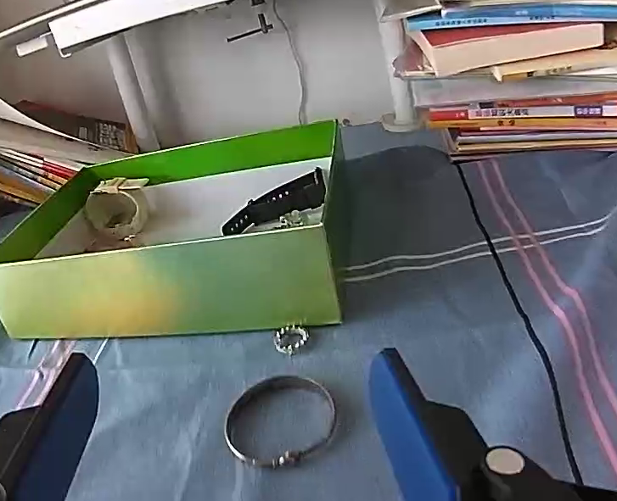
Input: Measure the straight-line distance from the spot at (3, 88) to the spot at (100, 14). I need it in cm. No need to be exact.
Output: 44
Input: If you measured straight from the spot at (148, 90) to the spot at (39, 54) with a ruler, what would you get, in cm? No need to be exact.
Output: 20
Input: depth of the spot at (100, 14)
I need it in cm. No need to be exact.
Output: 38
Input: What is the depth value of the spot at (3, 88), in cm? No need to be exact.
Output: 70
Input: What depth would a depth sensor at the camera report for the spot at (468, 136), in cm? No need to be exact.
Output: 49
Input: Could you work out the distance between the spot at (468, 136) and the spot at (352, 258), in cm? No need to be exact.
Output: 20
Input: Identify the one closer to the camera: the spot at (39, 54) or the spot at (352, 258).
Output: spot at (352, 258)
